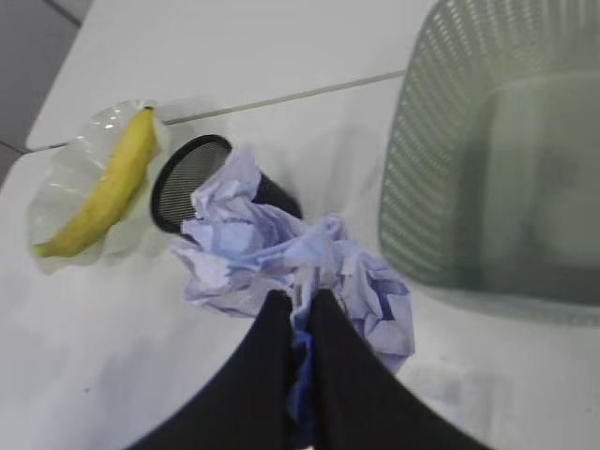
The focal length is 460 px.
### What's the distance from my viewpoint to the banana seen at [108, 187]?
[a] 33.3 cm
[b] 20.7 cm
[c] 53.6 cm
[c]

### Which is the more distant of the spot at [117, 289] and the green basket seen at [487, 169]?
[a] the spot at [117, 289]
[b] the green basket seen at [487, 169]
[a]

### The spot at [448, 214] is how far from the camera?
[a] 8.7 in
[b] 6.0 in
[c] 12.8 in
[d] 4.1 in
[c]

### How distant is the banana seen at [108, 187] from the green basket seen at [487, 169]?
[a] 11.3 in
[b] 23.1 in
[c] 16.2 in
[c]

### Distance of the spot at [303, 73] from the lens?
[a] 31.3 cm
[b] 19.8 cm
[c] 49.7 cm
[c]

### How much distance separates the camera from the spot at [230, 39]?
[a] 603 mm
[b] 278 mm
[a]

